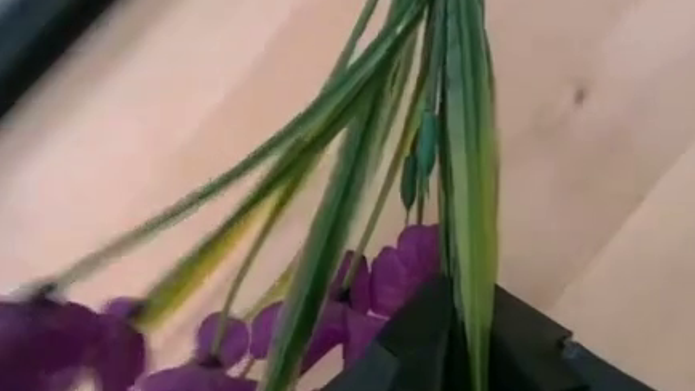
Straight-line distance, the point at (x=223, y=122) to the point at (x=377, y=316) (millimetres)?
Roughly 109 millimetres in a straight line.
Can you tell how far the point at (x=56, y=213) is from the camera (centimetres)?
The point at (x=56, y=213) sits about 21.3 centimetres away.
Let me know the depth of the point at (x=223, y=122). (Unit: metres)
I'd say 0.205 metres.
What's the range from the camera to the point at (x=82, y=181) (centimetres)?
It's about 21.4 centimetres away.
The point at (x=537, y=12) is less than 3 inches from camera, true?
nope
